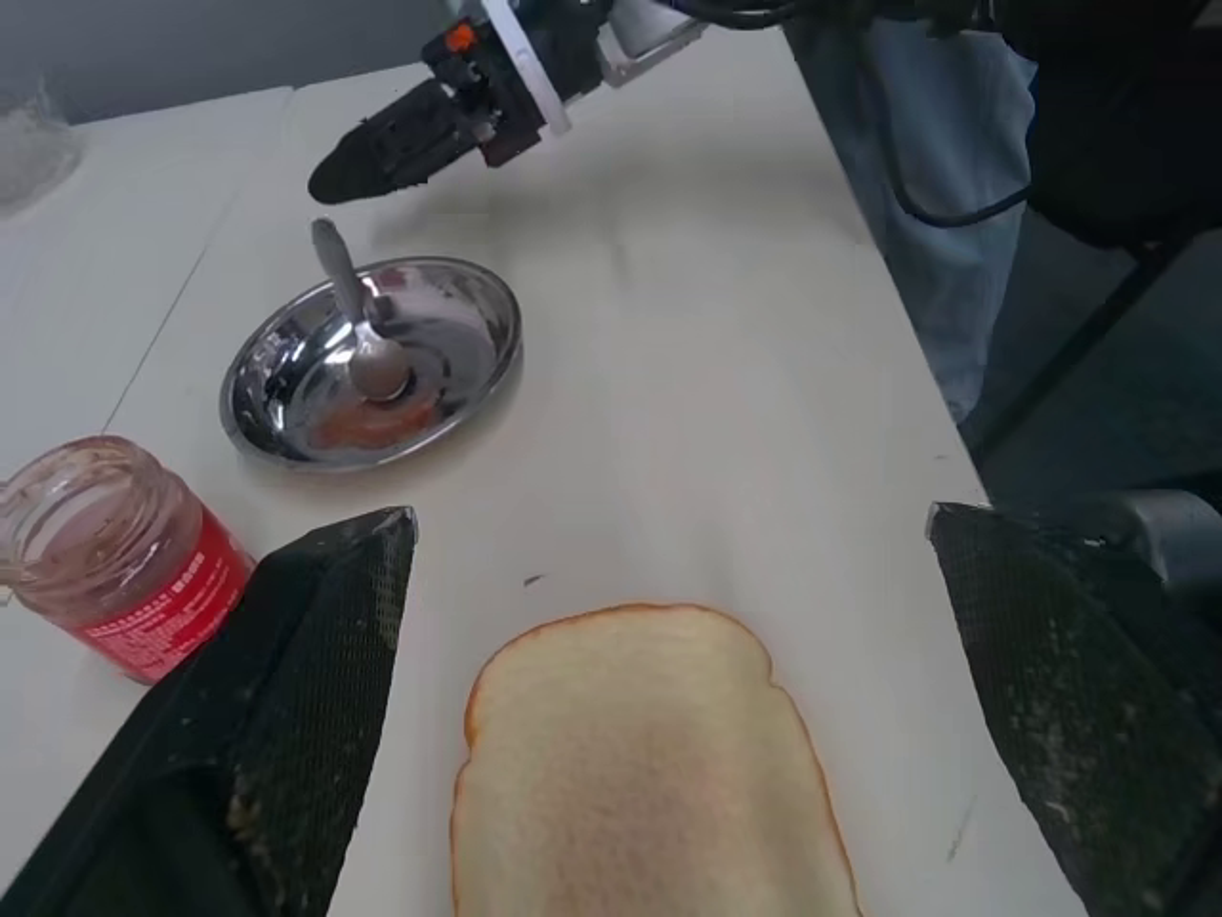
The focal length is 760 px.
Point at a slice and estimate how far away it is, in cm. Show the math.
Location: (642, 778)
Edge pixels: (468, 761), (816, 761)
Apparent span = 816 − 468 = 348 px
Physical span ≈ 9.8 cm
Distance = focal length × physical span / apparent span = 760 × 9.8 / 348 = 21.4 cm
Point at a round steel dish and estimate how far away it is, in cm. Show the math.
Location: (294, 411)
Edge pixels: (229, 437), (513, 295)
Apparent span = √((513 − 229)² + (437 − 295)²) = 318 px
Physical span ≈ 13.7 cm
Distance = focal length × physical span / apparent span = 760 × 13.7 / 318 = 32.7 cm
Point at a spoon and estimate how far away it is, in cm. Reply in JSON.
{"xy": [379, 367], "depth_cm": 35.3}
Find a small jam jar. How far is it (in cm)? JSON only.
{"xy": [111, 549], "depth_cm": 21.6}
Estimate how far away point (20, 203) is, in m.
0.550
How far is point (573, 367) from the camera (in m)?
0.338
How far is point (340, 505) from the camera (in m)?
0.308
